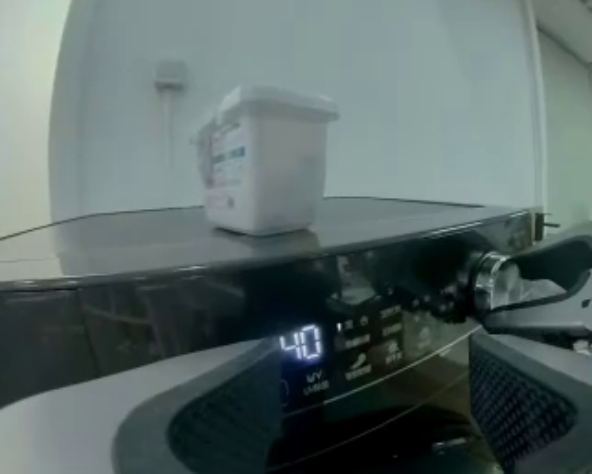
Say which is nearer to the lens: the spot at (293, 421) or the spot at (495, 248). -> The spot at (293, 421)
depth of the lit display at (300, 346)
(in cm) A rough figure will do. -> 16 centimetres
I want to know how far the lit display at (300, 346) is from the spot at (309, 333). (in cm) A rough figure will do. -> 1 centimetre
Looking at this photo, would you say the spot at (374, 151) is nearer to the camera than the spot at (157, 54)? -> Nope
Find the distance between the spot at (495, 248) and the spot at (295, 276). (in cm) A rough figure will do. -> 18 centimetres
